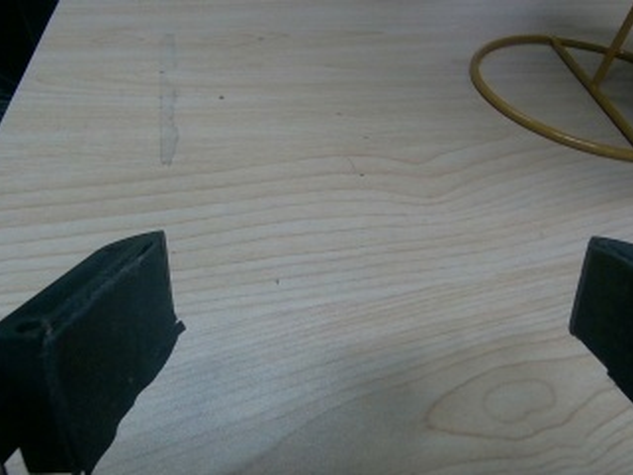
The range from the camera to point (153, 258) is 8.3 cm.
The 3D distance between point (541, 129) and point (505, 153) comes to 3.5 cm.
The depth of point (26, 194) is 18.5 cm.
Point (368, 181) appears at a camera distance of 20.3 cm.
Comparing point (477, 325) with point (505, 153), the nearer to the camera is point (477, 325).
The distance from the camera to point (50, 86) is 24.8 cm.
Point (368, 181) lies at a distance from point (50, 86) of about 19.1 cm.
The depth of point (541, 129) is 24.0 cm.
